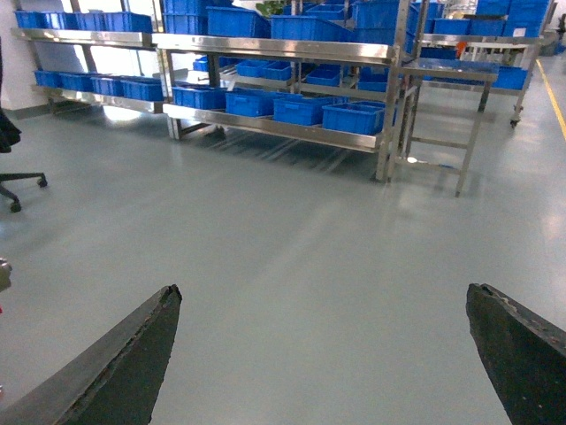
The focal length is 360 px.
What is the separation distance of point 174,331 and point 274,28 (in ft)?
8.452

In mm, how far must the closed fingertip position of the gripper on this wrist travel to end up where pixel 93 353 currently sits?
57

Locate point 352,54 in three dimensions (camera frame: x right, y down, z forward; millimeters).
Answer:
(374, -982, 2100)

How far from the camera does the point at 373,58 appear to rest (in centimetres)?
205.5

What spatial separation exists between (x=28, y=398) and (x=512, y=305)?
4.19 inches

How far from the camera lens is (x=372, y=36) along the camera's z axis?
244.8 cm

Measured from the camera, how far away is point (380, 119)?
2.409m

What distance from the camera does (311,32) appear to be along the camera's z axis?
222.2 centimetres

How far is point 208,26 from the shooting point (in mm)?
2583

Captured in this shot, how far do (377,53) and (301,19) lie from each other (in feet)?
1.766

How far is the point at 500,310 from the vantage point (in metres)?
0.086

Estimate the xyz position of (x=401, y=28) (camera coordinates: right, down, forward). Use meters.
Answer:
(0.647, -1.099, 2.031)

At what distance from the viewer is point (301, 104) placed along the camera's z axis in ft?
8.157

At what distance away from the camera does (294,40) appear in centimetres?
227.9

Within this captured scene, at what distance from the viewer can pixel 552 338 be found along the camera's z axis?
0.076 meters

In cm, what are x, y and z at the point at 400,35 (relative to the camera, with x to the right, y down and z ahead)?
(64.3, -106.8, 205.0)

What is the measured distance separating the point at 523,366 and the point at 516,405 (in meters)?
0.011

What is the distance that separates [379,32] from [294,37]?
1.987 feet

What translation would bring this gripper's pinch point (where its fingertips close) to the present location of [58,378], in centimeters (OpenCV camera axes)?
(-5.2, 0.7, -3.5)

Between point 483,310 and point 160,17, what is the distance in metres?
3.320
